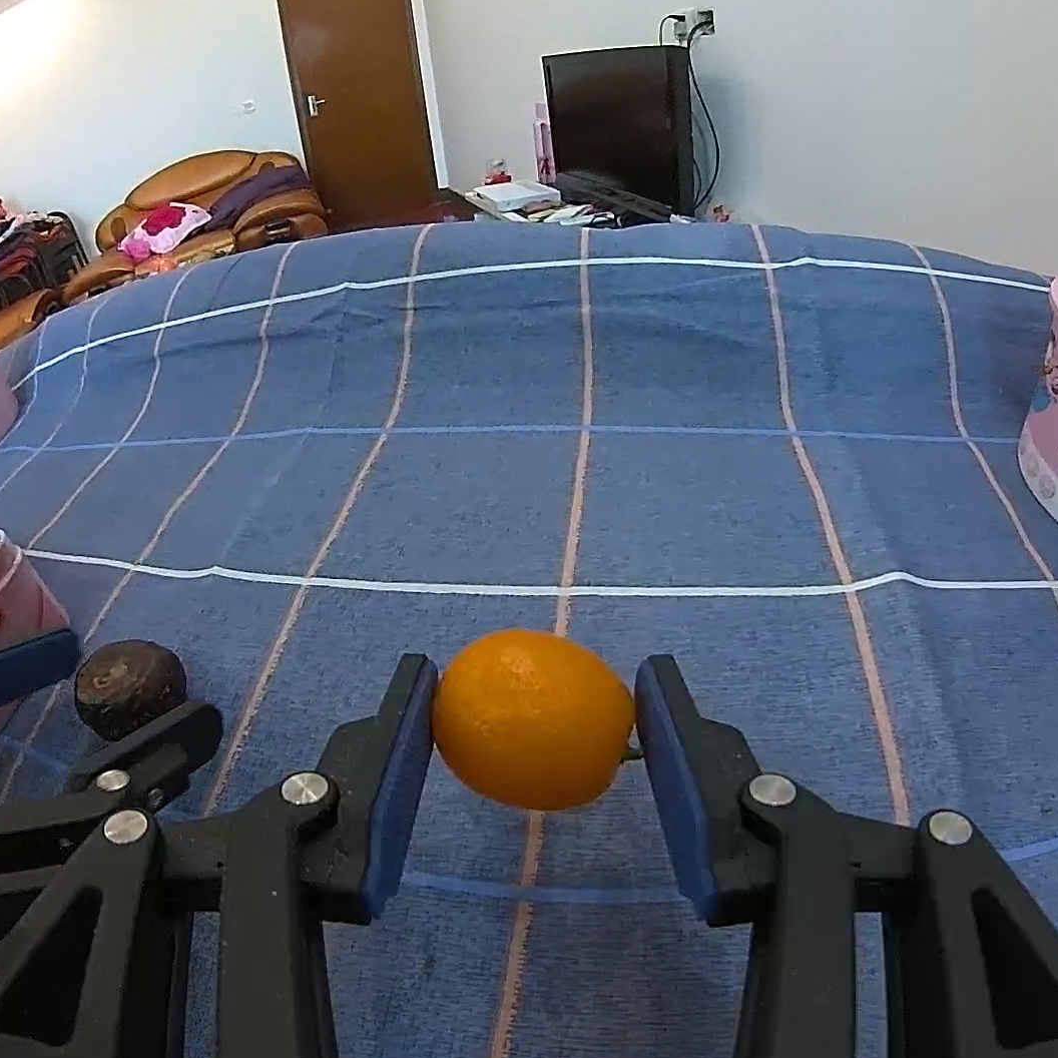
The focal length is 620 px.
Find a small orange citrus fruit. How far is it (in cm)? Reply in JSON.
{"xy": [533, 719], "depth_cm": 10.3}
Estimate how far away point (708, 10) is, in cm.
109.0
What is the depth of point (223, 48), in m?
2.711
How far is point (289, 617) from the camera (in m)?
0.191
